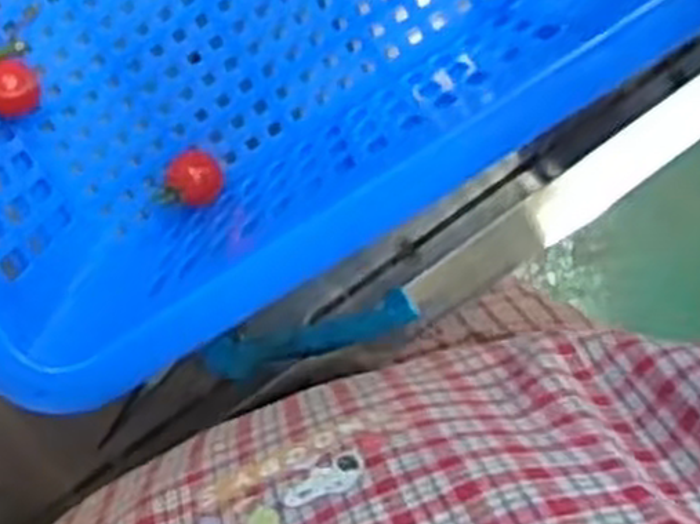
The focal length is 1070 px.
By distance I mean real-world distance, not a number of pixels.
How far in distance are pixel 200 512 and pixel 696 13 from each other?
0.741 feet

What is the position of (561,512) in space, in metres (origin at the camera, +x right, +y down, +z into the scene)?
(0.040, 0.048, 0.222)

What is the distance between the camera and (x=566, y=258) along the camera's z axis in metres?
1.371

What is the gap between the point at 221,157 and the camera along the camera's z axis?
512mm

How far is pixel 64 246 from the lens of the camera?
474mm

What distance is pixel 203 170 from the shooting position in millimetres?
495

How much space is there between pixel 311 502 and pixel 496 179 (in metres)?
0.327

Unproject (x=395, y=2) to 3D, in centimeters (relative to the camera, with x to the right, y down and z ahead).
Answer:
(2.0, -12.4, 50.8)

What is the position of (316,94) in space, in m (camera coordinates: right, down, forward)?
(-0.017, -0.081, 0.515)

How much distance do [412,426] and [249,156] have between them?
270 millimetres

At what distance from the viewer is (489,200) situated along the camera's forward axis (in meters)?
0.555

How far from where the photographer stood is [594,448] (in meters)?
0.242

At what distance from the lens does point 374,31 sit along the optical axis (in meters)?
0.511

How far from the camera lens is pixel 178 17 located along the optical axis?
50.0 cm

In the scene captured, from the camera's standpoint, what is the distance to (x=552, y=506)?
0.223 metres
